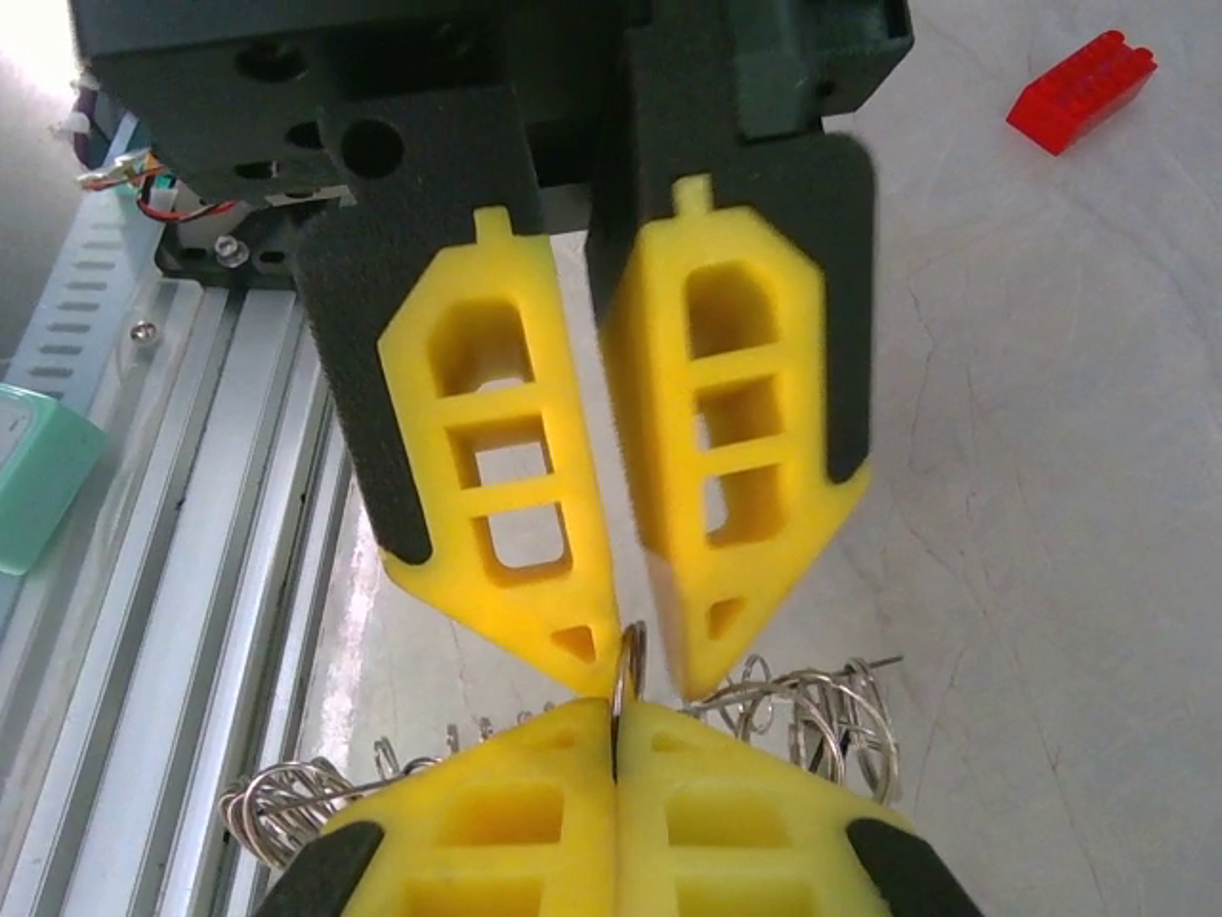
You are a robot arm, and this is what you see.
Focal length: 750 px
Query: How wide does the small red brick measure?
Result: Roughly 1.4 in
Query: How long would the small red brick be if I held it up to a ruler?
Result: Roughly 2.7 in
